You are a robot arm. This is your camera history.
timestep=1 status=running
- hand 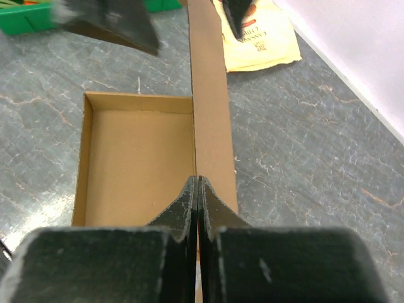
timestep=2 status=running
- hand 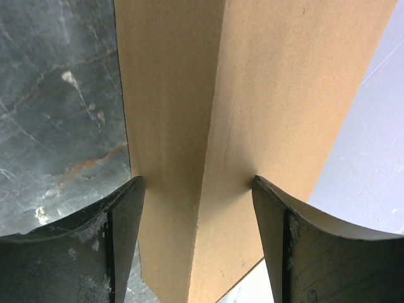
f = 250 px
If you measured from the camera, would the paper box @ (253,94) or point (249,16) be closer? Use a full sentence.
Checking the paper box @ (253,94) against point (249,16), the one with less depth is point (249,16).
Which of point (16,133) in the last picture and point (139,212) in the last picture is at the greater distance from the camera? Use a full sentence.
Measured from the camera, the farther of point (16,133) in the last picture and point (139,212) in the last picture is point (139,212) in the last picture.
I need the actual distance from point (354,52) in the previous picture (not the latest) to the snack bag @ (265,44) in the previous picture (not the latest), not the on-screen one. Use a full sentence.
distance from point (354,52) in the previous picture (not the latest) to the snack bag @ (265,44) in the previous picture (not the latest) is roughly 8.2 inches
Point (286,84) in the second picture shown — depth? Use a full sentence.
Point (286,84) in the second picture shown is at a depth of 5.1 inches.
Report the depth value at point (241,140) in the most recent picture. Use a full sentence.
The scene depth at point (241,140) in the most recent picture is 4.8 inches.
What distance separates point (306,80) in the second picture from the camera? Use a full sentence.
The distance between the lens and point (306,80) in the second picture is 5.6 inches.
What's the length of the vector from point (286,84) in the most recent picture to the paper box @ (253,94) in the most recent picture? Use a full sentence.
From point (286,84) in the most recent picture to the paper box @ (253,94) in the most recent picture it is 1.2 inches.
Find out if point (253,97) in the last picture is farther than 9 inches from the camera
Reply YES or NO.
NO.
